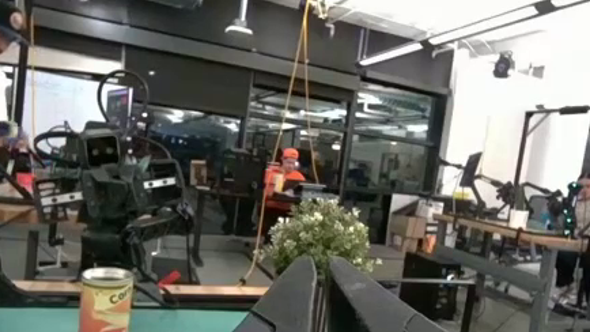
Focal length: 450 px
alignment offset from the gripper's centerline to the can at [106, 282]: 20.7 centimeters to the left, 18.9 centimeters down
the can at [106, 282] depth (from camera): 48.2 centimeters
